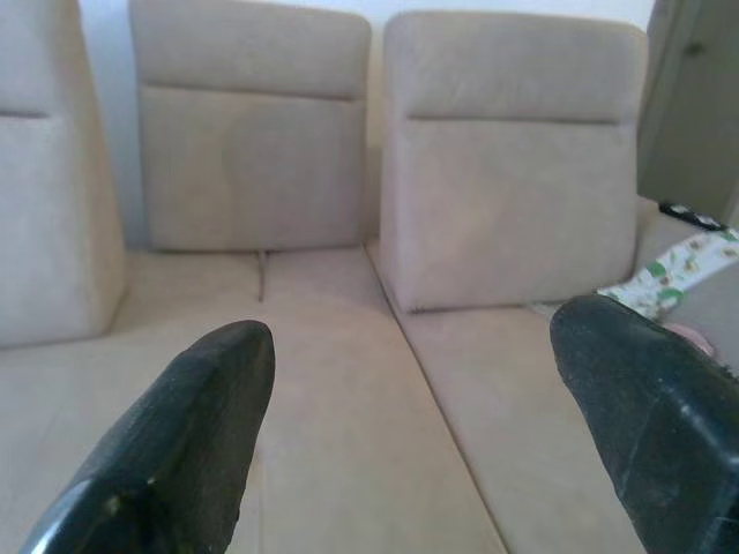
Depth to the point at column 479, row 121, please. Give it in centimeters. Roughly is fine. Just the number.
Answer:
91
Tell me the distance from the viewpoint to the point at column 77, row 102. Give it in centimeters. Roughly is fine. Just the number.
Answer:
77
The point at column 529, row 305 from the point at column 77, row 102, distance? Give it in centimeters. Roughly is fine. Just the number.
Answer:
93
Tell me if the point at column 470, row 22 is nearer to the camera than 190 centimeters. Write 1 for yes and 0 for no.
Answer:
1
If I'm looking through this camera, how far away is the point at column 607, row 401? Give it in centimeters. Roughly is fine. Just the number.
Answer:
8
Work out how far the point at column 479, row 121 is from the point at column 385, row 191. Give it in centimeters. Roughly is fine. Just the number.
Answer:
23
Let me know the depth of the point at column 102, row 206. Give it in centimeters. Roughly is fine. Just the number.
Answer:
83
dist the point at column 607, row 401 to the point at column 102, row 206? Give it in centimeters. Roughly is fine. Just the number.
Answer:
93
